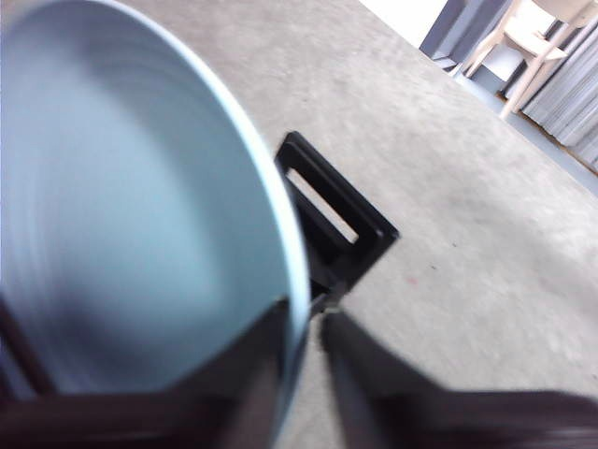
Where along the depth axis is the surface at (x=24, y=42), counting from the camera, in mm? 170 millimeters
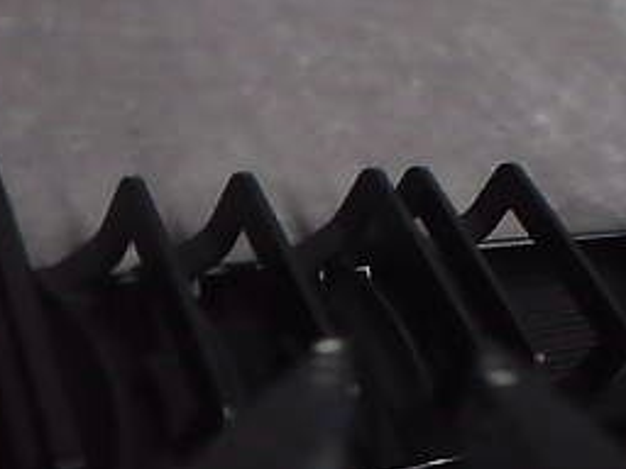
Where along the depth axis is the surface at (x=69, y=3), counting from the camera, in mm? 588 millimeters
